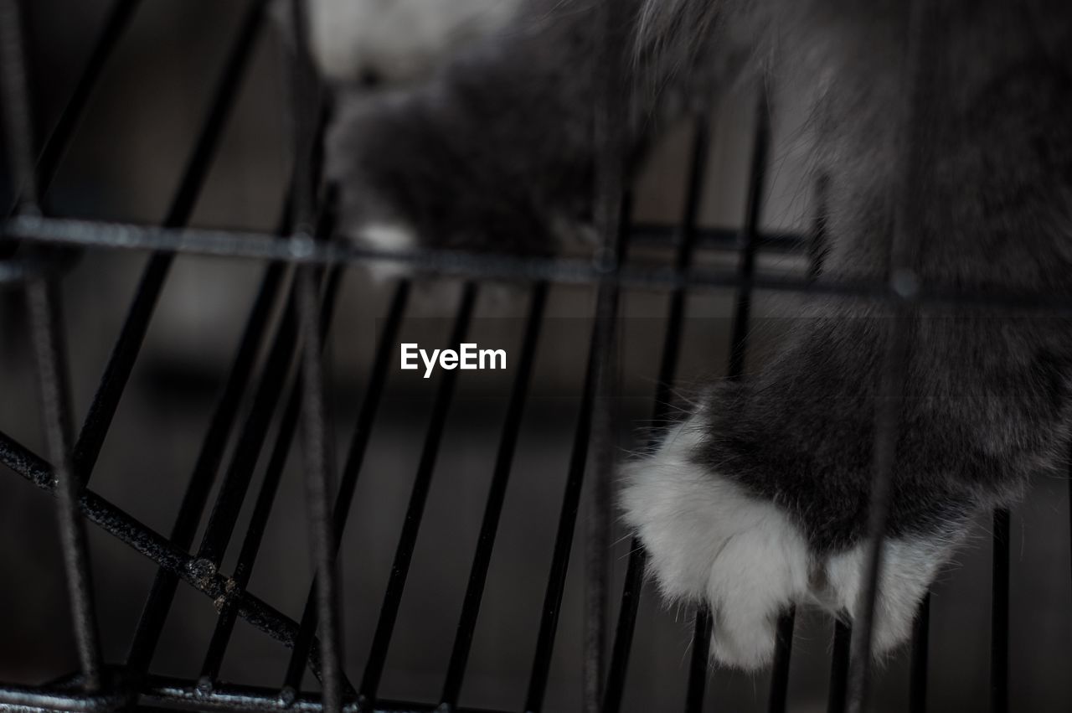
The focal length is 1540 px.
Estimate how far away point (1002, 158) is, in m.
0.253
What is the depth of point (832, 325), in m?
0.286
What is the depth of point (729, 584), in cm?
27.0
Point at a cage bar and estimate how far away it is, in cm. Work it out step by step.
Position in the image: (494, 501)
Edges: (446, 710), (543, 282)
Apparent size = √((543 − 446)² + (710 − 282)²) = 439 px
True size ≈ 8.0 cm
Depth = focal length × true size / apparent size = 1540 × 8.0 / 439 = 28.1 cm
